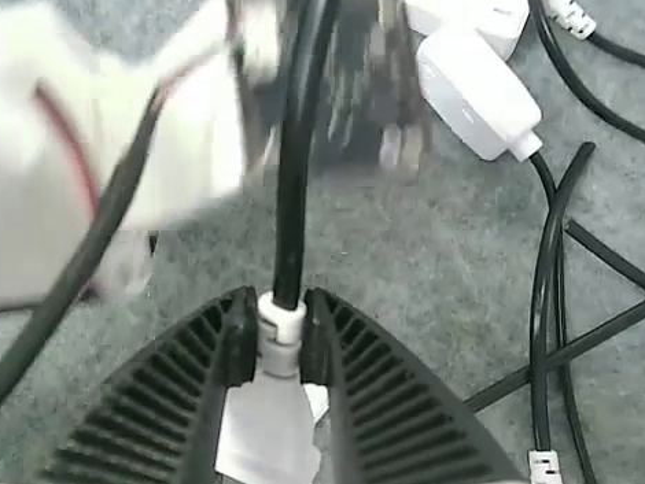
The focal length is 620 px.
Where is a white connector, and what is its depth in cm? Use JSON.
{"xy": [542, 479], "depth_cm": 21.3}
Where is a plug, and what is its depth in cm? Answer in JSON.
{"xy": [471, 88], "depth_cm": 22.2}
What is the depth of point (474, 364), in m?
0.23
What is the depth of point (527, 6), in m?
0.24
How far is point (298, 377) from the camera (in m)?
0.13
